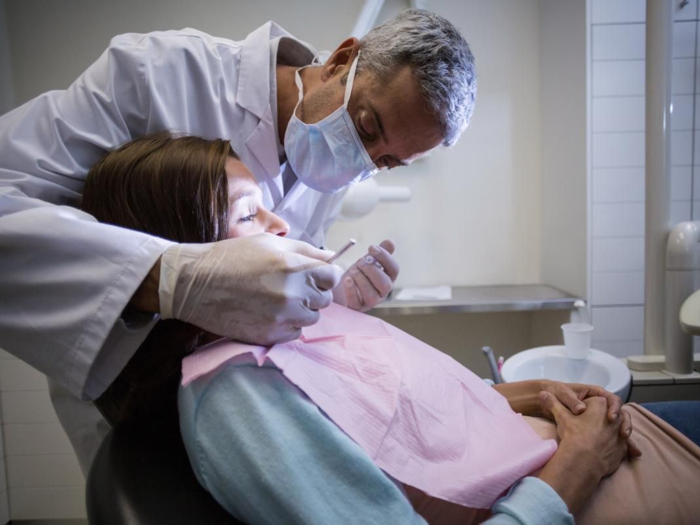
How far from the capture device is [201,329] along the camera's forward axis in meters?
0.78

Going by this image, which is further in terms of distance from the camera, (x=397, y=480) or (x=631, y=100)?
(x=631, y=100)

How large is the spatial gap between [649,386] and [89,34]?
2915mm

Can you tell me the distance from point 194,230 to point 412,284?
177cm

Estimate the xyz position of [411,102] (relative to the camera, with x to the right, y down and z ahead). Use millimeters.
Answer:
(138, -360, 965)

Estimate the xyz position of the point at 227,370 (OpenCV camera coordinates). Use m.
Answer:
(-0.17, 0.15, 0.61)

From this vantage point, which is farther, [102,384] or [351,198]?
[351,198]

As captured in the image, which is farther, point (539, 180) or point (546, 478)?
point (539, 180)

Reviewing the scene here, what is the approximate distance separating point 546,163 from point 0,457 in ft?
10.5

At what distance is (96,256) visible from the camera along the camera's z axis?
2.24 ft

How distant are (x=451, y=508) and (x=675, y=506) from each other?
0.39 meters

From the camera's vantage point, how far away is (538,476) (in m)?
0.72

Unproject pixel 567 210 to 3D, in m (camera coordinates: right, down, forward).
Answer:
(1.08, -0.26, 2.11)

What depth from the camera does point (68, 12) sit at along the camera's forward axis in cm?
223

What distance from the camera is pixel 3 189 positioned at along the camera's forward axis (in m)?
0.76

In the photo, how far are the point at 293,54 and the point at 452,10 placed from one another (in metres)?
1.38

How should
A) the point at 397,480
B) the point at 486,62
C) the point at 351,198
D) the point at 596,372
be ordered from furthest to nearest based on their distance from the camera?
the point at 486,62, the point at 351,198, the point at 596,372, the point at 397,480

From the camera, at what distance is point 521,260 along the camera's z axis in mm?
2425

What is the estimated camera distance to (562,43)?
2.06 metres

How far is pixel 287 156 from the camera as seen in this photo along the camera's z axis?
3.85 ft

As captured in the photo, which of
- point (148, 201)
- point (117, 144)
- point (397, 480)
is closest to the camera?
point (397, 480)

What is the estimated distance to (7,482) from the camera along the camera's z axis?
2.25 meters

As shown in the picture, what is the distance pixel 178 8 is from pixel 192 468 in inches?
93.6
